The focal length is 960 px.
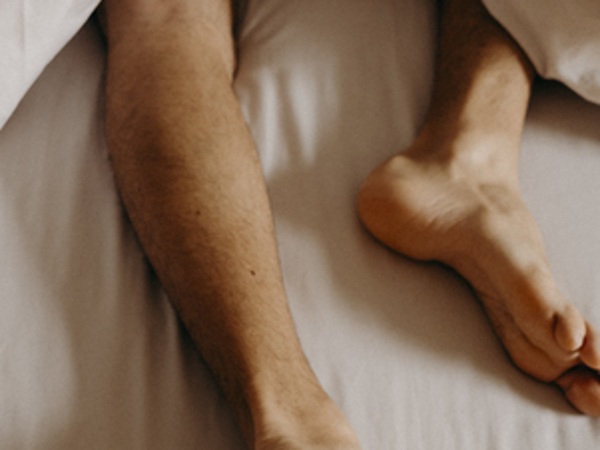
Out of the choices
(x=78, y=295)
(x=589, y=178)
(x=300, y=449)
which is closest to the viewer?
(x=300, y=449)

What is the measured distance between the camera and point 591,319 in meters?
0.85

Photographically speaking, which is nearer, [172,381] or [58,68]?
[172,381]

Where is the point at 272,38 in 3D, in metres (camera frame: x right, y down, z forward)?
(-0.03, -0.19, 1.01)

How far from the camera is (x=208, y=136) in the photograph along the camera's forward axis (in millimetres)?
850

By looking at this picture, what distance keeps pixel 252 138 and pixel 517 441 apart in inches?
14.1

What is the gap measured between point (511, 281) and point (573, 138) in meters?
0.24

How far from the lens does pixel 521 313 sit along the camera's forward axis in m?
0.80

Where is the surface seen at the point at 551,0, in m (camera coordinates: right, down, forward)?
(0.24, -0.21, 0.97)

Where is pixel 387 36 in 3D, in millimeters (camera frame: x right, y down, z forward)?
(89, -194, 1029)

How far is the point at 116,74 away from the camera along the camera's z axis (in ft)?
2.99

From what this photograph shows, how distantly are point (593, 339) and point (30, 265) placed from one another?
1.53 feet

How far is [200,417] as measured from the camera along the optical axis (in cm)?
75

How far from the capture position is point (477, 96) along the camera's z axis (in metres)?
0.95

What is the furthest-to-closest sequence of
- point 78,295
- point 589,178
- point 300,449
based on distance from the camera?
point 589,178 > point 78,295 > point 300,449

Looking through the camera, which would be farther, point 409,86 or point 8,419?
point 409,86

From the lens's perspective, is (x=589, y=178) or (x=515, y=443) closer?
(x=515, y=443)

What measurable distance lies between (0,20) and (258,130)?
0.26m

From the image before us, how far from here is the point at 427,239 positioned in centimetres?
85

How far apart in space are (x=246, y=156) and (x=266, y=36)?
20cm

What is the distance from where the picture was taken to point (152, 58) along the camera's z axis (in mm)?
902

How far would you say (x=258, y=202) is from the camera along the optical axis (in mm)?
839

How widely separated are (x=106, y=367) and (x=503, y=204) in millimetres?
382
